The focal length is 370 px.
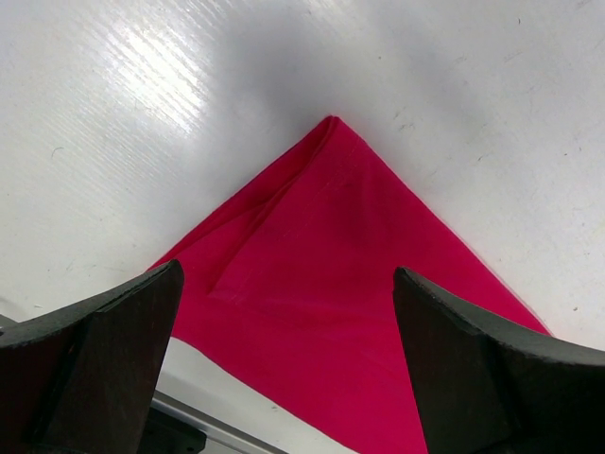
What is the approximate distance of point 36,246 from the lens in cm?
22.6

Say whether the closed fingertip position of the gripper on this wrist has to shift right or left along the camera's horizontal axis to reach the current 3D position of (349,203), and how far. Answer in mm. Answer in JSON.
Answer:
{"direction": "right", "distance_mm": 34}

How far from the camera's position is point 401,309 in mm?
138

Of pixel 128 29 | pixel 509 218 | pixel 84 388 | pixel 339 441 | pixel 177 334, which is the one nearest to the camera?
pixel 84 388

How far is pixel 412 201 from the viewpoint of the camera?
21.9cm

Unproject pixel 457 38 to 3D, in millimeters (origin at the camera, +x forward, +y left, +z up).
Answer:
(177, -76, 93)

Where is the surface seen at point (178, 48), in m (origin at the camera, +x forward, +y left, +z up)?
(0.174, 0.058, 0.086)

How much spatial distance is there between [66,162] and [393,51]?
0.596 ft

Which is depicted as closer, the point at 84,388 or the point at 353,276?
the point at 84,388

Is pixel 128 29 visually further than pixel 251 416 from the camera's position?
No

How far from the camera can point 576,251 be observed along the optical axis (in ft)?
0.813

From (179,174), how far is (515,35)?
0.186 meters

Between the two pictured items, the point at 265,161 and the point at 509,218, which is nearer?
the point at 265,161

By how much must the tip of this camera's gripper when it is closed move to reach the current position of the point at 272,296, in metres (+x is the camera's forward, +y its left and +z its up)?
(0.098, 0.013, -0.027)

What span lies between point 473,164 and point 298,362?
0.186 meters

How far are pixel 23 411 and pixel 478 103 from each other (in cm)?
21.7

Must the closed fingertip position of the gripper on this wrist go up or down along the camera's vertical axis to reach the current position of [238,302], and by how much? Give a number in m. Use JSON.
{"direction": "down", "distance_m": 0.031}

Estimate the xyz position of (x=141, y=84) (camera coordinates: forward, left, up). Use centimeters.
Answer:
(18.2, 7.9, 7.2)

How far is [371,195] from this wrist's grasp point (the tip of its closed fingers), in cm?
8.6

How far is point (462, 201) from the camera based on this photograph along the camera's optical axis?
22.4 cm

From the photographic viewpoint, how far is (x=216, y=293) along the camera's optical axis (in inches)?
9.55

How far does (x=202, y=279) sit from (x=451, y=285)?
168 mm

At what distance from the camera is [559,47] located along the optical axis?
0.597 feet

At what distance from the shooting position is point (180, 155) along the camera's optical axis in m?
0.201

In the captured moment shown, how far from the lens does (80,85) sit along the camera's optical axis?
0.593ft

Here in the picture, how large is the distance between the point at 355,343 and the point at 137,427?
0.618 ft

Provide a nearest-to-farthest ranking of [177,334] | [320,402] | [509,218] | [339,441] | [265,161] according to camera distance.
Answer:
1. [265,161]
2. [509,218]
3. [177,334]
4. [320,402]
5. [339,441]
